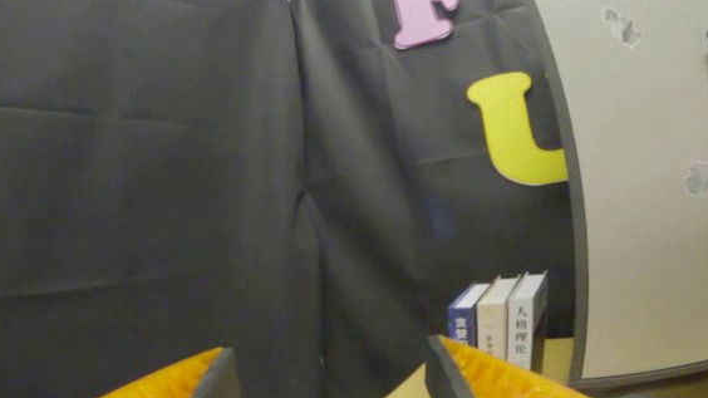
The surface at (x=192, y=98) lies at a distance from the surface at (x=549, y=44) of about 883 mm.
Taking depth into account, the surface at (x=455, y=278) and the surface at (x=207, y=303) are 759 mm apart.
From the surface at (x=600, y=44) to the surface at (x=640, y=241) it is 312 mm.
The extra depth of the surface at (x=212, y=148) over the surface at (x=549, y=44) is 559 mm.
The surface at (x=600, y=44) appears at a camera distance of 442 mm.
The estimated depth of the surface at (x=192, y=98) from the camera is 991 mm.
From the camera's viewpoint, the closer of the surface at (x=455, y=278) and the surface at (x=640, y=241) is the surface at (x=640, y=241).
The surface at (x=207, y=303) is at a depth of 980 mm.
